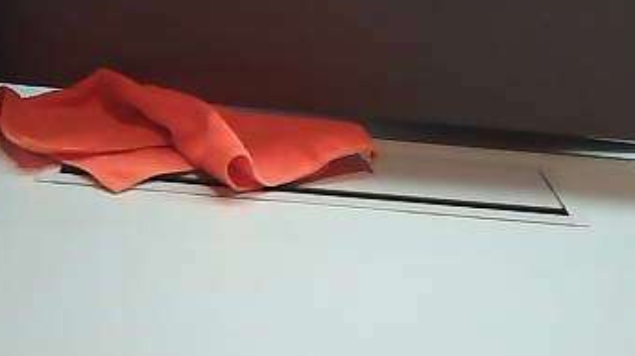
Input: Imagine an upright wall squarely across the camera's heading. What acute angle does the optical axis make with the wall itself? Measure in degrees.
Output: Around 68°
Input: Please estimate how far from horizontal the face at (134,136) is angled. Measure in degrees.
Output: Around 10°
